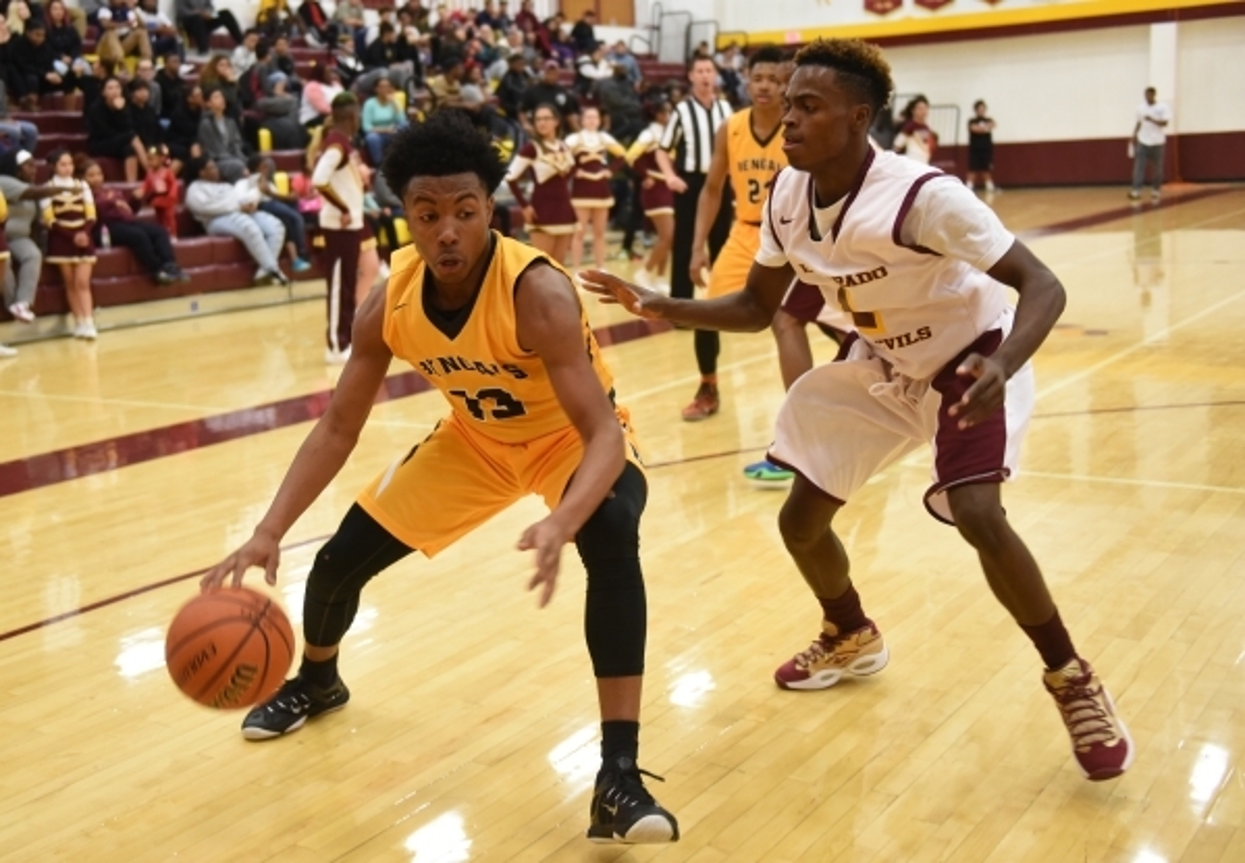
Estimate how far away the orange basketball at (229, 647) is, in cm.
319.3
